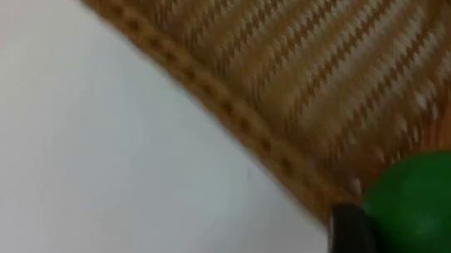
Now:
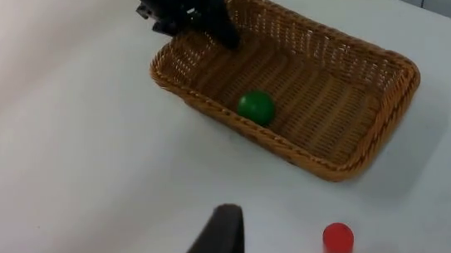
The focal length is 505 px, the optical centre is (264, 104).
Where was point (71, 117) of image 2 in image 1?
[76, 99]
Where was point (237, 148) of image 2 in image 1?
[257, 181]
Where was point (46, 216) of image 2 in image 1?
[32, 220]
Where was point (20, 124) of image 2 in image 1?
[16, 94]
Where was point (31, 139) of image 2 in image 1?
[26, 117]
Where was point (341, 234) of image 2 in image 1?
out of view
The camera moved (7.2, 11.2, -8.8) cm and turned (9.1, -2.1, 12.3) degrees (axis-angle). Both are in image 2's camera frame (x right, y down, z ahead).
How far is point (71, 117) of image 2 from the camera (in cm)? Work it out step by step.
Match in image 1: (76, 99)
Lens distortion: small
With the camera's turn undone = (76, 99) rotated by (-9.1, 2.1, -12.3) degrees = (106, 217)
Disparity in y = 217 - 117 = 100 px
Pixels from centre = 217 - 104 = 113 px
Depth = (focal length * move down - pixels from centre * move ahead) / disparity = (505 * 11.2 - 113 * (-8.8)) / 100 = (5656 - (-994.4)) / 100 = 6650.4 / 100 = 66.5 cm
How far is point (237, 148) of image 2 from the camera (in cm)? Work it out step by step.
Match in image 1: (257, 181)
Lens distortion: small
With the camera's turn undone = (257, 181) rotated by (-9.1, 2.1, -12.3) degrees = (302, 263)
Disparity in y = 263 - 148 = 115 px
Pixels from centre = 263 - 104 = 159 px
Depth = (focal length * move down - pixels from centre * move ahead) / disparity = (505 * 11.2 - 159 * (-8.8)) / 115 = (5656 - (-1399.2)) / 115 = 7055.2 / 115 = 61.3 cm
